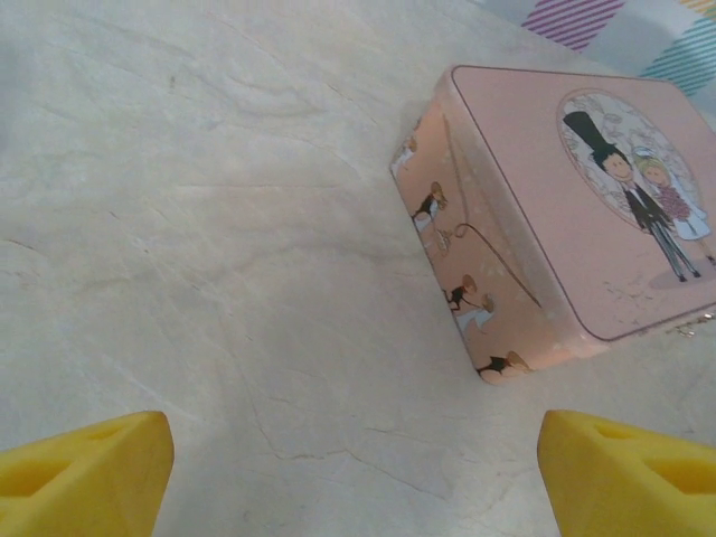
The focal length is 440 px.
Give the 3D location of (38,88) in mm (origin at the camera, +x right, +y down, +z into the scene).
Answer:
(-181, -105, 251)

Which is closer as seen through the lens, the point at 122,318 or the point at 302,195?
the point at 122,318

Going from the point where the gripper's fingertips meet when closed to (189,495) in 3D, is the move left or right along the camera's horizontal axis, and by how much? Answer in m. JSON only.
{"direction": "left", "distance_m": 0.071}

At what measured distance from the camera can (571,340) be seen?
20.0 centimetres

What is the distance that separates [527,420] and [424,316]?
88 mm

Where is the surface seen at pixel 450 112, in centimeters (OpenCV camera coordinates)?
(5.6, -9.0, 25.1)

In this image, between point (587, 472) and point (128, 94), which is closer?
point (587, 472)

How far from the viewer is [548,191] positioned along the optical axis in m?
0.232

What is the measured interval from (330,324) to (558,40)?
0.480 metres

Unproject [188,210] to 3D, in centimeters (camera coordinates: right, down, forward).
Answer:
(-9.3, -3.4, 25.0)

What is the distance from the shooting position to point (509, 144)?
23.9 centimetres

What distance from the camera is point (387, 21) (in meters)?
0.403

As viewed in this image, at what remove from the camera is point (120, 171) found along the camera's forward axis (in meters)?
0.246

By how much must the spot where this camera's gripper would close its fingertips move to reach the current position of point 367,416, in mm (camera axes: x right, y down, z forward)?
(8, 43, 140)

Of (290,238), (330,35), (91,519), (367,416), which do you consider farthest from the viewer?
(330,35)

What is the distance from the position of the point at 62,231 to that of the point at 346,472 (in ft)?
0.615

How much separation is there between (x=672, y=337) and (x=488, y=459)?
212 mm

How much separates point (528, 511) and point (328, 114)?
0.285 m

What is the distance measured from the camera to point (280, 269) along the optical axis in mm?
253

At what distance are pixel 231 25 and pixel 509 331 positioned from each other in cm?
29.6

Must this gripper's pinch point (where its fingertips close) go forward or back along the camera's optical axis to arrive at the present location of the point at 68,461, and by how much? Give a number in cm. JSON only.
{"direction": "back", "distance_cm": 2.4}

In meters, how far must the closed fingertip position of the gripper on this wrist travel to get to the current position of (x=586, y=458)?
0.044

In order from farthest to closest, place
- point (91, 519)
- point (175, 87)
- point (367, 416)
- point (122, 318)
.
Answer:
point (175, 87), point (367, 416), point (122, 318), point (91, 519)

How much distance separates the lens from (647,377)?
0.316 meters

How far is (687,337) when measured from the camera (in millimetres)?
352

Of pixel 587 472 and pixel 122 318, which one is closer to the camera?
pixel 587 472

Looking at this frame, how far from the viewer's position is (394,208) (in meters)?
0.304
